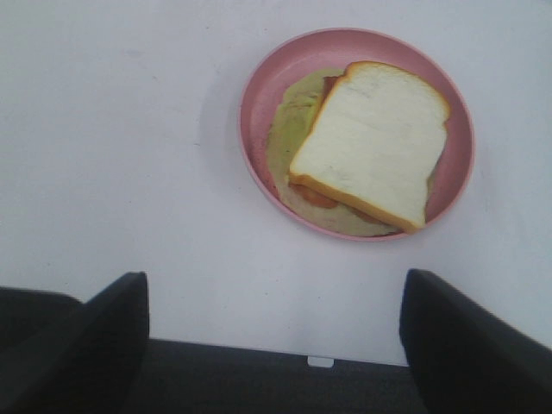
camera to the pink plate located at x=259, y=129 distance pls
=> 391 millimetres
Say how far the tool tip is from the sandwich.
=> 247 millimetres
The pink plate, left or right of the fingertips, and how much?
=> left 9 millimetres
